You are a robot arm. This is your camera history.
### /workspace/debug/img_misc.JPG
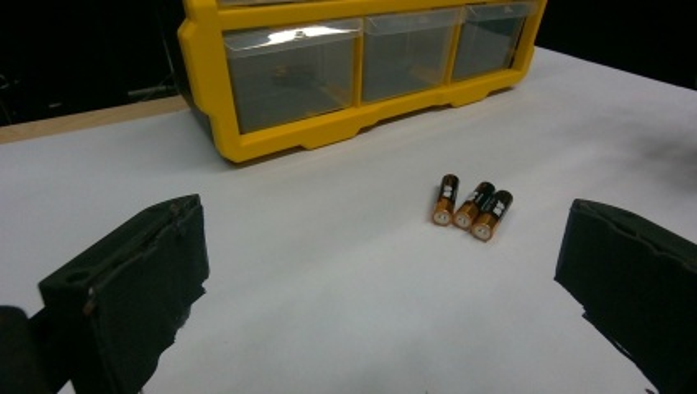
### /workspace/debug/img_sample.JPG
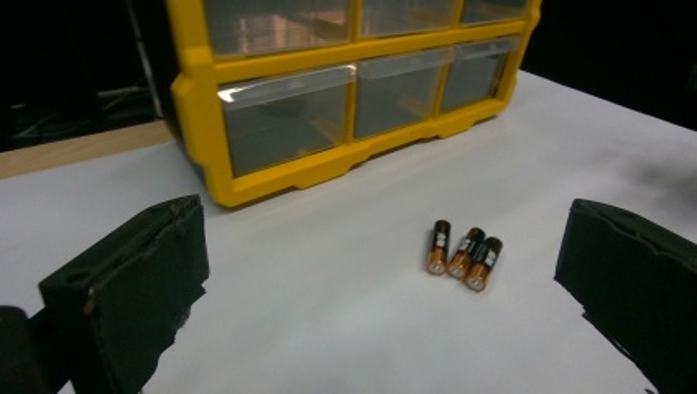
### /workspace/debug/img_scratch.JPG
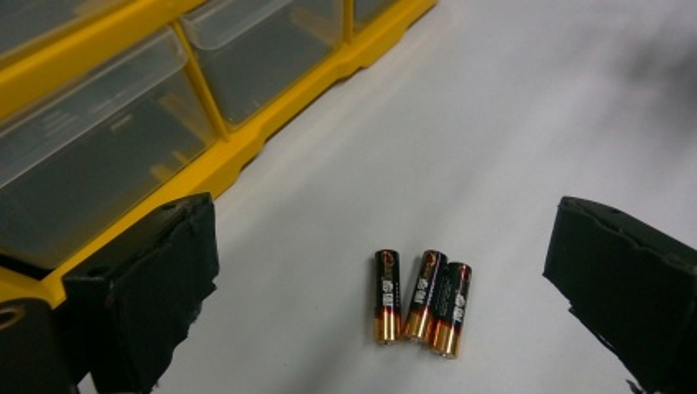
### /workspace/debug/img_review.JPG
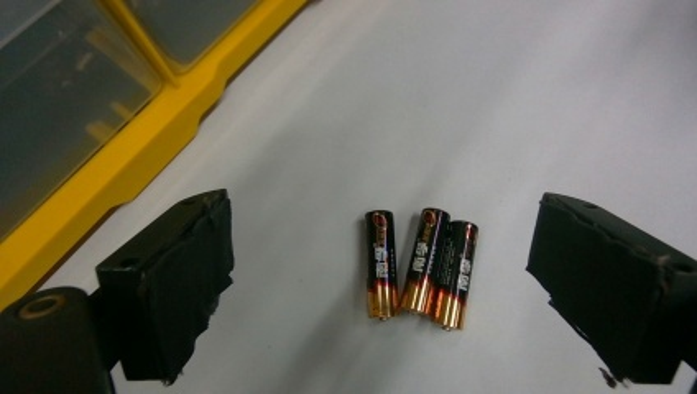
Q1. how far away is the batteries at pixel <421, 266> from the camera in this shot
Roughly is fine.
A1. Roughly 16 cm from the viewpoint.

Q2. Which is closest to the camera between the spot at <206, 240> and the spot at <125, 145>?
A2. Pretty sure it's the spot at <206, 240>.

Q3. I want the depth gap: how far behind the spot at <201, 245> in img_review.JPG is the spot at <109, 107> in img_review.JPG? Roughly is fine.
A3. Estimated 8 cm.

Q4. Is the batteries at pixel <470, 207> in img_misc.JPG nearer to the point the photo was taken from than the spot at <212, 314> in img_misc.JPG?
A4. no

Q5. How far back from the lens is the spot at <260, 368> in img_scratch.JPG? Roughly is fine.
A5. 18 cm or so.

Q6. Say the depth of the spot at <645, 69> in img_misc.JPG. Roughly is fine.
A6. I'd estimate 107 cm.

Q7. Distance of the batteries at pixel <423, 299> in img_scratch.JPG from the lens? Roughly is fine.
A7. Depth: 19 cm.

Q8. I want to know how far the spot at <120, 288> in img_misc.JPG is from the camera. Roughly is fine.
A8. Roughly 6 cm from the viewpoint.

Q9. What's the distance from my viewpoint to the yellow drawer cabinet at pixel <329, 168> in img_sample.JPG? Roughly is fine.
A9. The camera is 33 cm from the yellow drawer cabinet at pixel <329, 168> in img_sample.JPG.

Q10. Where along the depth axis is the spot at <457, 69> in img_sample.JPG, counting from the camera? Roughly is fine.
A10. Around 39 cm.

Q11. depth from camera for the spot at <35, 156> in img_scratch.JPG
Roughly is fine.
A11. About 13 cm.

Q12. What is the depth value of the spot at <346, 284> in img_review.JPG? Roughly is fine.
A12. About 17 cm.

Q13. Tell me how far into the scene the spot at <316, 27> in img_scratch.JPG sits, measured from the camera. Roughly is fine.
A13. The depth is 23 cm.

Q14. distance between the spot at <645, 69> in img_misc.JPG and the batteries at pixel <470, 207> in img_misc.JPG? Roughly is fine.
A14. ~121 cm

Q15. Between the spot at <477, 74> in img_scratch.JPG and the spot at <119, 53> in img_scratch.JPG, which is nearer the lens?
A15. The spot at <119, 53> in img_scratch.JPG, by the look of it.

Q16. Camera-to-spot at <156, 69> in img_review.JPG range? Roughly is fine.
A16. 17 cm from the camera.

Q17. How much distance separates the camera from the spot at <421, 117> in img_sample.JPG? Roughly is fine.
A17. I'd say 39 cm.

